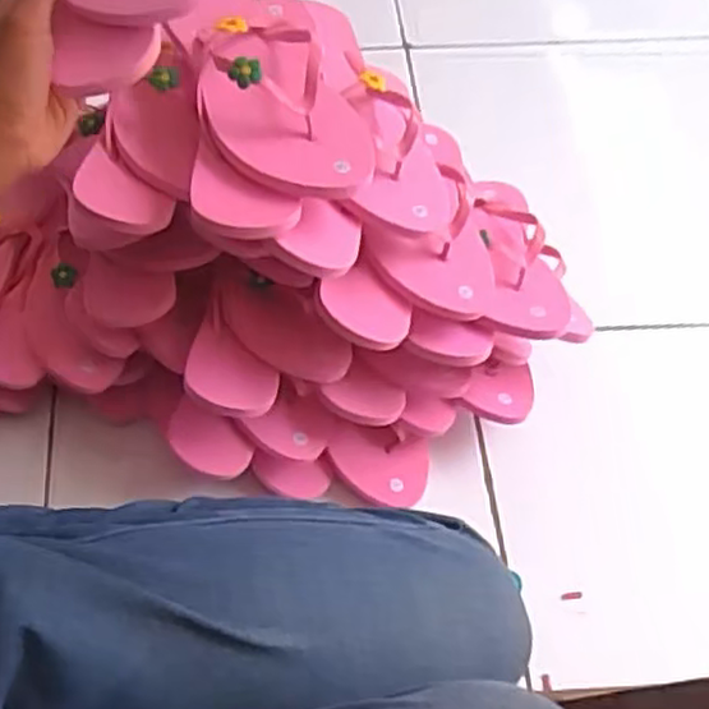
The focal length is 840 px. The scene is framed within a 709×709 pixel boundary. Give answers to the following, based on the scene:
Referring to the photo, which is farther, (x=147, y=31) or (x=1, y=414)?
(x=1, y=414)

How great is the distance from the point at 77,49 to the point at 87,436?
437 mm

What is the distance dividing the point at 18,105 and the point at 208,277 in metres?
0.264

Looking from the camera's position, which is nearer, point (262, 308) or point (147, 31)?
point (147, 31)

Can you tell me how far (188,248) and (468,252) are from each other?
0.718 feet

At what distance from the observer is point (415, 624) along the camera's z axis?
0.507 meters

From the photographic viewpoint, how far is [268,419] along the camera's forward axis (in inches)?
27.58

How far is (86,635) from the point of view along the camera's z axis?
444 millimetres

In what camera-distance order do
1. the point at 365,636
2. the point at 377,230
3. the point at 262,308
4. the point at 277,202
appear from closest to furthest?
the point at 365,636 < the point at 277,202 < the point at 377,230 < the point at 262,308

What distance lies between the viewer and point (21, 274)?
709mm

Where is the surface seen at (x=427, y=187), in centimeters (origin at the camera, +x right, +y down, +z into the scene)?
(5.1, -12.3, 62.1)

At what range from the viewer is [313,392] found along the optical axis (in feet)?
2.327

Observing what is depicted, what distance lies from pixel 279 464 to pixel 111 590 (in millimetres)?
278

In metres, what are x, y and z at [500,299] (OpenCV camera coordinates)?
(0.112, -0.045, 0.684)

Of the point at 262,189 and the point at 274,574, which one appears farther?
the point at 262,189

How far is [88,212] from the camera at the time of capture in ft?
1.839

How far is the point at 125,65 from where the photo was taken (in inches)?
17.55

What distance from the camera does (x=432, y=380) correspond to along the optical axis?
2.322 feet

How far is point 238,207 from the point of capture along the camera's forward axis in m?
0.538

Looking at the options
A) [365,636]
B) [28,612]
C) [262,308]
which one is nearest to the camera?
[28,612]

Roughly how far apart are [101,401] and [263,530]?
28.6 cm

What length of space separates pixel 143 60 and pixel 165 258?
0.697 feet

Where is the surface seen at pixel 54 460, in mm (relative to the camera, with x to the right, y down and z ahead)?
(-287, 102, 781)
